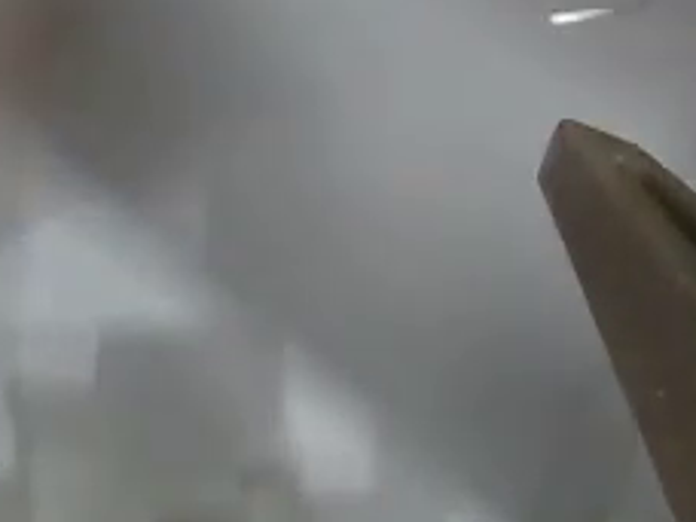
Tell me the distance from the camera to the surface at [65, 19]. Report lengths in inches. ~11.0 inches
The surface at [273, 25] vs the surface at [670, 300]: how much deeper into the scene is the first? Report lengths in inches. ~8.0 inches
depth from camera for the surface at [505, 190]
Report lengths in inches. ~12.8 inches
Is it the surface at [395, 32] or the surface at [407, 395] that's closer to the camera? the surface at [407, 395]
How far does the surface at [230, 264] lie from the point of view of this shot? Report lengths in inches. ~10.6 inches
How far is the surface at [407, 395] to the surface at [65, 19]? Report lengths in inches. ~5.6 inches
